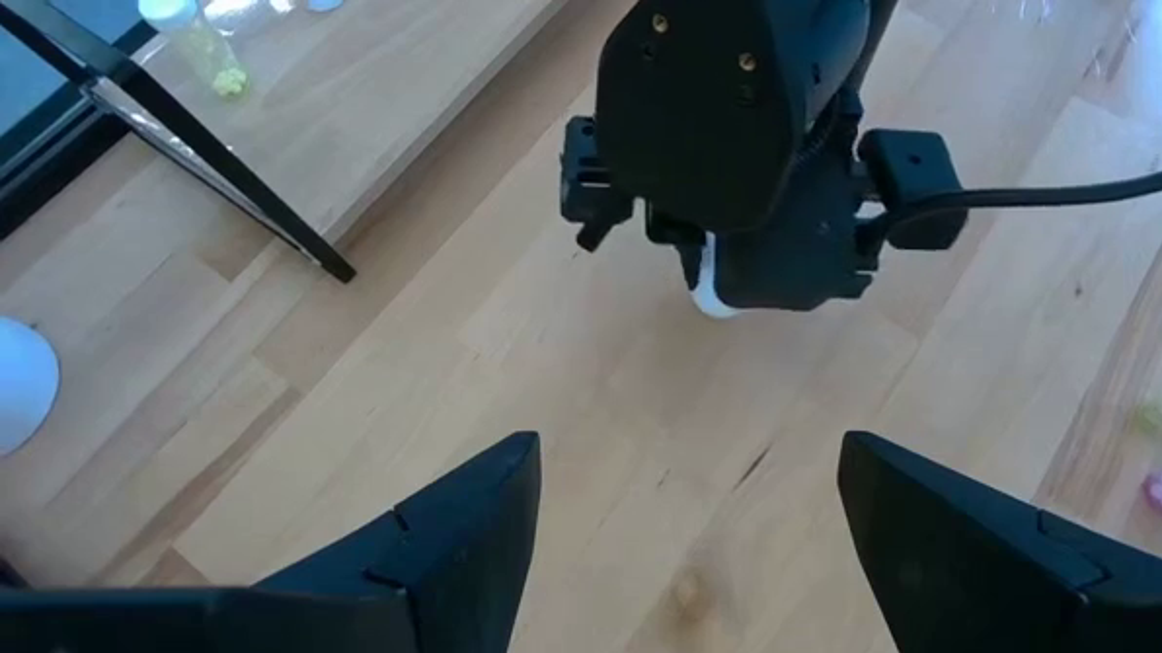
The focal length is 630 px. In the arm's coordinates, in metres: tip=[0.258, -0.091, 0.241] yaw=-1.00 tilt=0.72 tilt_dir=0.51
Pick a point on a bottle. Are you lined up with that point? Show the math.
Bottle: at (192, 45)
Going straight down, the gripper lands at: (627, 558)
Offset right in the image ≈ -0.254 m
Offset up in the image ≈ 0.274 m
Image right, in the arm's axes = (cos(yaw), sin(yaw)) = (cos(-1.00), sin(-1.00)) = (0.540, -0.841)
Image up, in the arm's axes = (-sin(yaw), cos(yaw)) = (0.841, 0.540)
Move = offset right × image right + offset up × image up = -0.254 × (0.540, -0.841) + 0.274 × (0.841, 0.540) = (0.093, 0.362) m
New position = tip + move = (0.258, -0.091) + (0.093, 0.362) = (0.351, 0.271) m
Length of the move = √(0.093² + 0.362²) = 0.374 m
Lined up (within 0.02 m)? 0.374 ≥ 0.02, so no
